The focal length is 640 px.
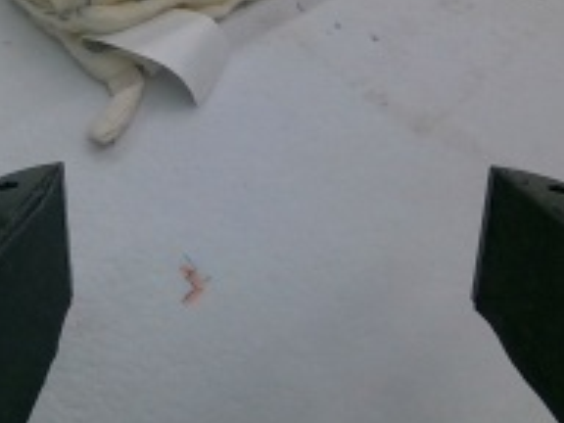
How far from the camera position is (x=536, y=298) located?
0.303 ft

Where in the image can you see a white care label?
(168, 54)

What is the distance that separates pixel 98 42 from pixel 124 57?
0.035ft

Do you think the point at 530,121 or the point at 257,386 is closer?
the point at 257,386

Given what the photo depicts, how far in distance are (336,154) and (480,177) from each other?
0.144 feet

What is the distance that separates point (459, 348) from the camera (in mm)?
165

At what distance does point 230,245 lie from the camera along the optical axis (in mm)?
173

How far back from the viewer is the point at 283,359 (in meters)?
0.156

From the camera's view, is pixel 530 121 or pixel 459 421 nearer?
pixel 459 421

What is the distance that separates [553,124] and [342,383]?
120mm

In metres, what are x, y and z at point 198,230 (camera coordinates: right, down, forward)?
(-0.023, 0.005, 0.174)

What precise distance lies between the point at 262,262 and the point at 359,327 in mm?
30

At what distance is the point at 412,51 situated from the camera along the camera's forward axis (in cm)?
23.2

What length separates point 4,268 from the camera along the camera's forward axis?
0.074m

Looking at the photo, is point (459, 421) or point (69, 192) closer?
point (459, 421)

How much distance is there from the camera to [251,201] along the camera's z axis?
0.599 feet

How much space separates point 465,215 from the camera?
0.191 meters

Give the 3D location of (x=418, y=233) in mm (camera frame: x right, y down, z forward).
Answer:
(37, 6, 184)
